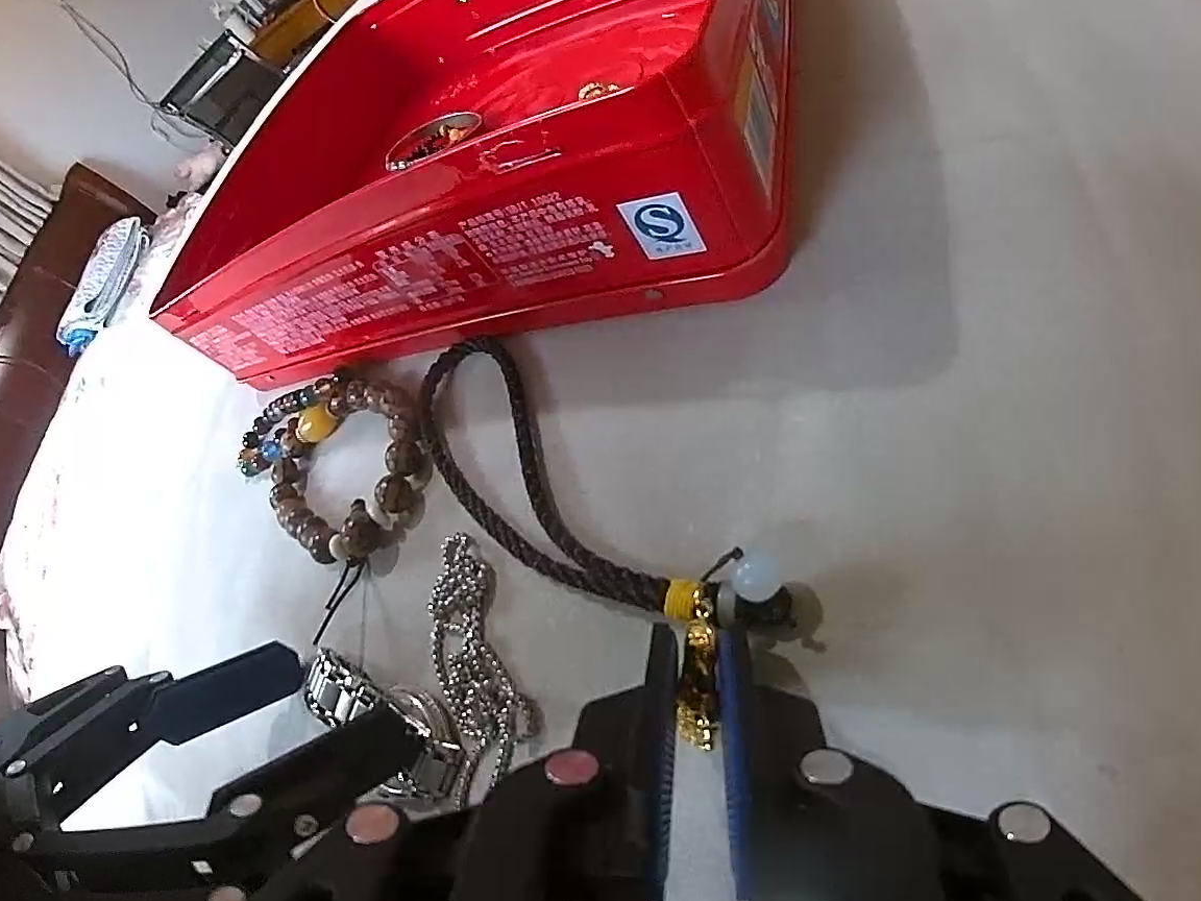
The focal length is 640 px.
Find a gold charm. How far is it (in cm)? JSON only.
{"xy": [697, 683], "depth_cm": 12.1}
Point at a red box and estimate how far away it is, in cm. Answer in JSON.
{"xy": [645, 194], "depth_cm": 12.8}
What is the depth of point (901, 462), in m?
0.13
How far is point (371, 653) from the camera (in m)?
0.16
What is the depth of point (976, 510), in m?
0.12
